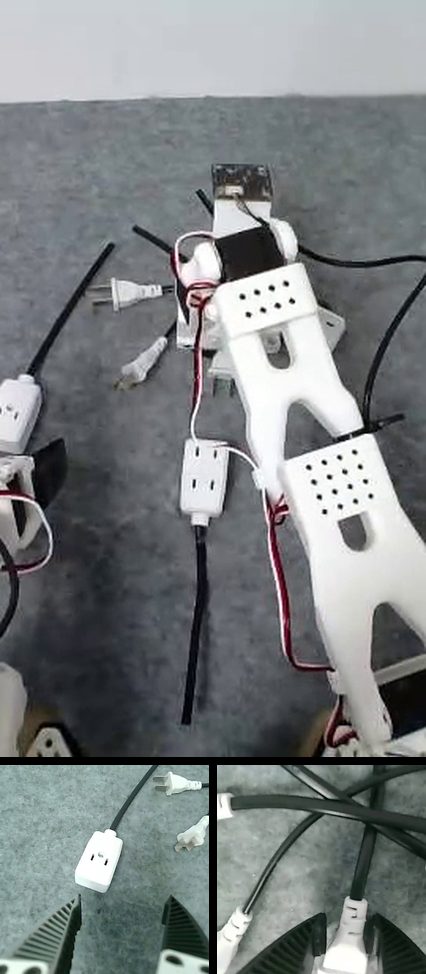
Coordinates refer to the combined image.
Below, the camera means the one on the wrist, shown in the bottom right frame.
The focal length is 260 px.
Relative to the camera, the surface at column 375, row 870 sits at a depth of 0.112 metres.
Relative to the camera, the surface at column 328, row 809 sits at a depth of 0.094 metres.
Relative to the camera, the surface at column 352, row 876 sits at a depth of 0.114 metres.
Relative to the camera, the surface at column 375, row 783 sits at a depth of 0.100 metres.
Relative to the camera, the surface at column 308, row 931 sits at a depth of 0.111 metres.
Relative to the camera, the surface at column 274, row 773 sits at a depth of 0.109 metres.
